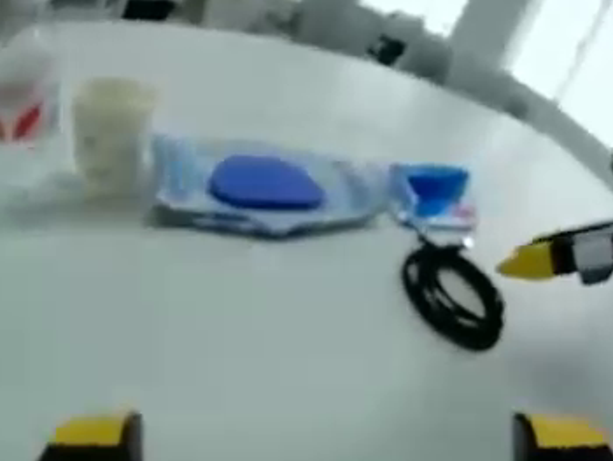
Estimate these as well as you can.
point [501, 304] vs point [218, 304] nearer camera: point [218, 304]
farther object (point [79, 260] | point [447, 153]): point [447, 153]
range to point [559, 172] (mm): 1013
